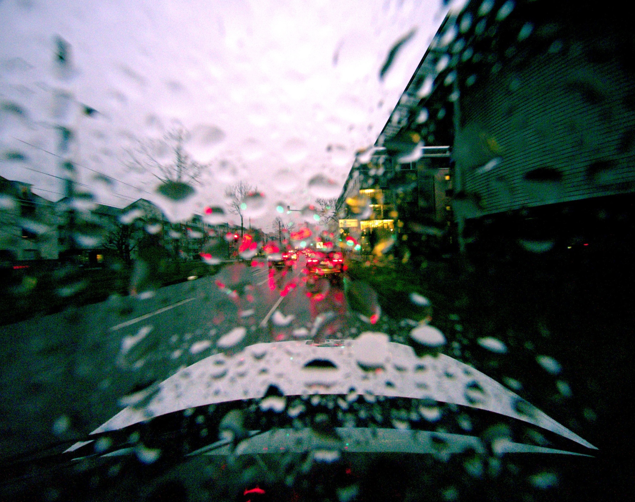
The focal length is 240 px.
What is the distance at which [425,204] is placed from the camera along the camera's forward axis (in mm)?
53564

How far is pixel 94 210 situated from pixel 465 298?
235ft

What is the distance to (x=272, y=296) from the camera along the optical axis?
8.01 meters

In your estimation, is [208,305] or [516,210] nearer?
[208,305]

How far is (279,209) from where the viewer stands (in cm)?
2489

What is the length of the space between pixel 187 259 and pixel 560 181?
2619 inches

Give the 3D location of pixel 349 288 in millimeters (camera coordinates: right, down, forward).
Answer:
(1256, 1713, 10646)

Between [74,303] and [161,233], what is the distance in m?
71.1

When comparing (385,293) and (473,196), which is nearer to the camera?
(385,293)

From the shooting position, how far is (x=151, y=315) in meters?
5.73

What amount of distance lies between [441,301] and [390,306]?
1436mm

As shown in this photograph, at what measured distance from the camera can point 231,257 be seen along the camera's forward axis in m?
56.3

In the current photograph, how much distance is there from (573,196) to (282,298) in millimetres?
17693

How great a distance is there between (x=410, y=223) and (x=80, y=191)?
163 ft

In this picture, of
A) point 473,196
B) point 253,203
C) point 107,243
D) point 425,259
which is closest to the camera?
point 473,196

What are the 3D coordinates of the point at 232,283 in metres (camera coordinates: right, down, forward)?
(-4.19, 1.59, 11.15)

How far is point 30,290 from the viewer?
10.0 metres

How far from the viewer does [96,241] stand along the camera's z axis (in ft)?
173

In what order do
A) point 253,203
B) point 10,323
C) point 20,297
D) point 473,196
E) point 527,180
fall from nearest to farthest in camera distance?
point 10,323, point 20,297, point 527,180, point 473,196, point 253,203

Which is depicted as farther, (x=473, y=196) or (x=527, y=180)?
(x=473, y=196)

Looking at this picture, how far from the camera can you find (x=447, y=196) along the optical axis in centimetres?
5329

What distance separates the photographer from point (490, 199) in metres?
18.8

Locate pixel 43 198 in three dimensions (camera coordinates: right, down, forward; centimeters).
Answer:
(-4217, -762, 3600)
